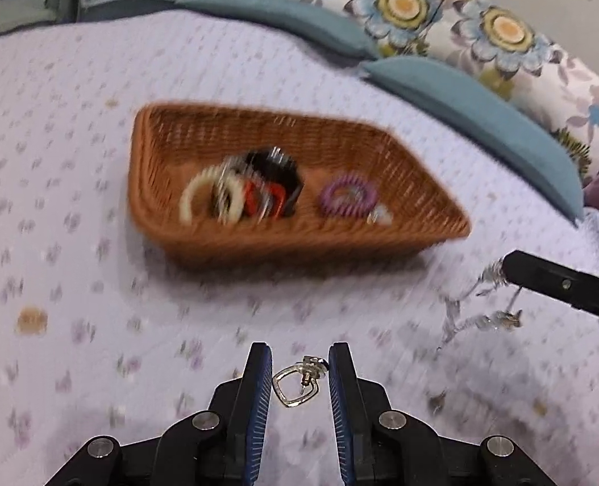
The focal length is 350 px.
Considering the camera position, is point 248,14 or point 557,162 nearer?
point 557,162

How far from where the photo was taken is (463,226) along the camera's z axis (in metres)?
0.29

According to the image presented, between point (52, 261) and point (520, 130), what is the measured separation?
0.89m

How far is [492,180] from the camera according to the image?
607mm

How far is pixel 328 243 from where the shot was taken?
8.95 inches

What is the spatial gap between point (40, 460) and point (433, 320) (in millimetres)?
299

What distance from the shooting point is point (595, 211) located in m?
0.65

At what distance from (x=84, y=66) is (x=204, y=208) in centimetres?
43.8

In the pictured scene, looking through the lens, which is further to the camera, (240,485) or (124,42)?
(124,42)

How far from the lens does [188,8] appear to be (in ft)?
2.97

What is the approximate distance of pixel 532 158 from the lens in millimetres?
647

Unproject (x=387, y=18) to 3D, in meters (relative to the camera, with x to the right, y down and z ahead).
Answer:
(0.259, -0.677, 0.874)

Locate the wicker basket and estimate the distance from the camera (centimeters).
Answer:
[424, 238], 26.4 centimeters

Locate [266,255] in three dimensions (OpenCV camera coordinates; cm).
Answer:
(-2.4, 0.9, 25.5)

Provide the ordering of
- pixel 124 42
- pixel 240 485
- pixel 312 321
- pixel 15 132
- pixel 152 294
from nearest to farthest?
pixel 240 485
pixel 152 294
pixel 312 321
pixel 15 132
pixel 124 42

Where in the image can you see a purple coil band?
[348,198]

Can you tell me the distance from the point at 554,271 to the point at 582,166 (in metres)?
0.91

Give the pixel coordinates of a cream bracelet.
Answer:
(211,201)

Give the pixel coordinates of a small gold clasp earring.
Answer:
(297, 384)

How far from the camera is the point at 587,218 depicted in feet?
2.16

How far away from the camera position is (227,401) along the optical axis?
8.6 cm
